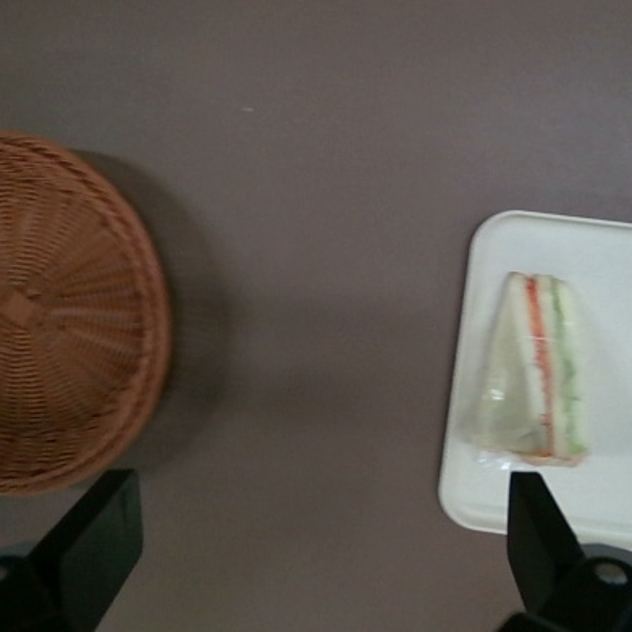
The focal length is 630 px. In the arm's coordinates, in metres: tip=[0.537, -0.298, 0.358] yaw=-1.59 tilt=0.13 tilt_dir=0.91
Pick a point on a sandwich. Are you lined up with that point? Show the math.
Sandwich: pixel (537, 388)
Where the gripper would land: (404, 305)
Gap right in the image ≈ 0.105 m
Gap up in the image ≈ -0.066 m
Image right, in the arm's axes = (cos(yaw), sin(yaw)) = (cos(-1.59), sin(-1.59)) = (-0.019, -1.000)
Image up, in the arm's axes = (-sin(yaw), cos(yaw)) = (1.000, -0.019)
Move = gap right × image right + gap up × image up = 0.105 × (-0.019, -1.000) + (-0.066) × (1.000, -0.019) = (-0.068, -0.104) m
Goal = tip + move = (0.537, -0.298) + (-0.068, -0.104) = (0.469, -0.402) m
Distance to move = √((-0.068)² + (-0.104)²) = 0.124 m
Lined up (within 0.02 m)? 0.124 ≥ 0.02, so no
